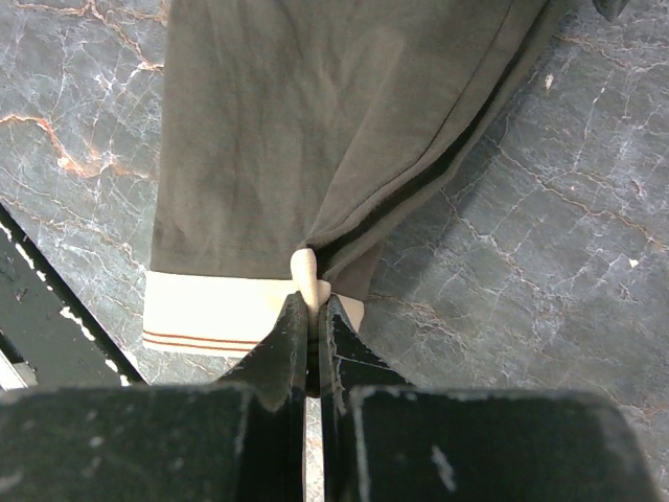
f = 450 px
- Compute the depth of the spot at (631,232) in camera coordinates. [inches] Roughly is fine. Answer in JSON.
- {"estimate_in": 7}
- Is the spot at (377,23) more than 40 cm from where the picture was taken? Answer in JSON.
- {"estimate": false}
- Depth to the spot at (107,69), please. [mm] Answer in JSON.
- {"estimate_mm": 227}
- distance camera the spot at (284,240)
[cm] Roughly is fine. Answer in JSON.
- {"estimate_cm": 20}
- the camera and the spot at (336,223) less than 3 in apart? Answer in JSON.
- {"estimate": false}
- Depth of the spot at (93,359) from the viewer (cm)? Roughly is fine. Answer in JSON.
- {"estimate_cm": 22}
